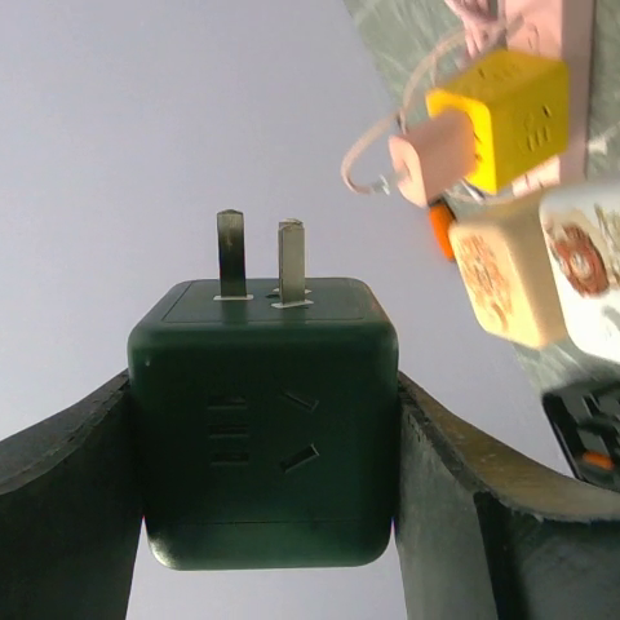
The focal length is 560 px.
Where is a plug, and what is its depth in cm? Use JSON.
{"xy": [264, 354], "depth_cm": 10.9}
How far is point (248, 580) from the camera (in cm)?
60.7
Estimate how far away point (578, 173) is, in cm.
37.8
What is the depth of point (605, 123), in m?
0.35
